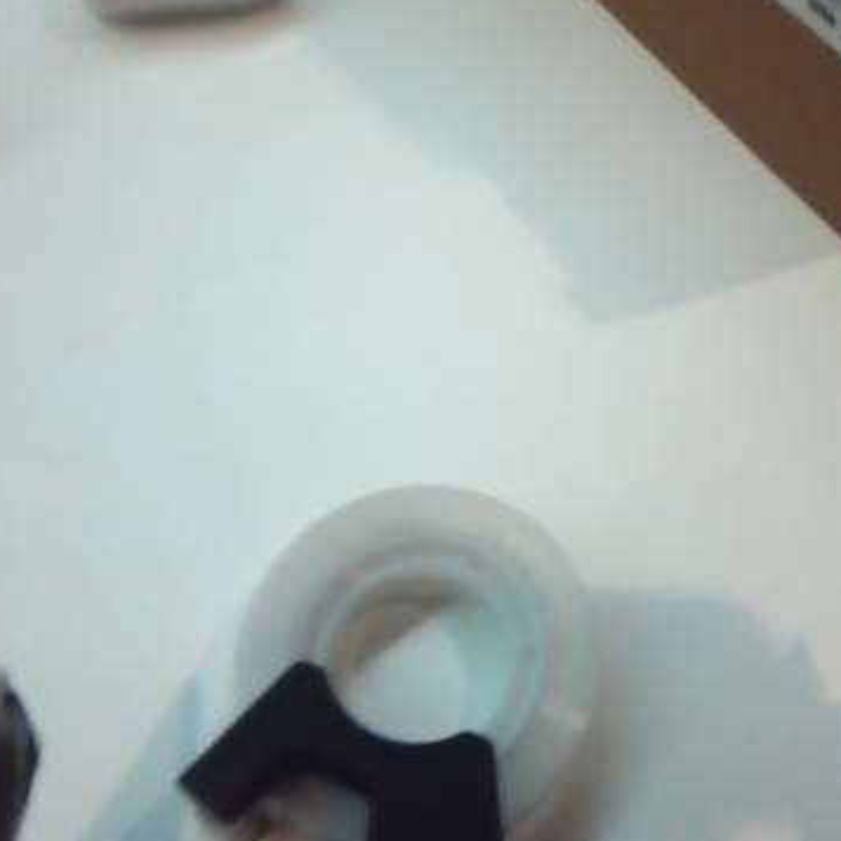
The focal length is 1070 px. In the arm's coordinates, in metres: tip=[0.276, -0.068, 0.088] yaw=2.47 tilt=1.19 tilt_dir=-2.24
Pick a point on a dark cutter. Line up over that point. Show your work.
Dark cutter: at (359, 776)
Going straight down, the gripper lands at: (470, 827)
Offset right in the picture ≈ -0.014 m
Offset up in the picture ≈ 0.006 m
Picture right, in the arm's axes = (cos(yaw), sin(yaw)) = (cos(2.47), sin(2.47)) = (-0.783, 0.622)
Picture up, in the arm's axes = (-sin(yaw), cos(yaw)) = (-0.622, -0.783)
Move = offset right · picture right + offset up · picture up = -0.014 · (-0.783, 0.622) + 0.006 · (-0.622, -0.783) = (0.007, -0.013) m
New position = tip + move = (0.276, -0.068) + (0.007, -0.013) = (0.283, -0.081) m
Length of the move = √(0.007² + (-0.013)²) = 0.015 m
Lined up already (within 0.02 m)? 0.015 < 0.02, so yes
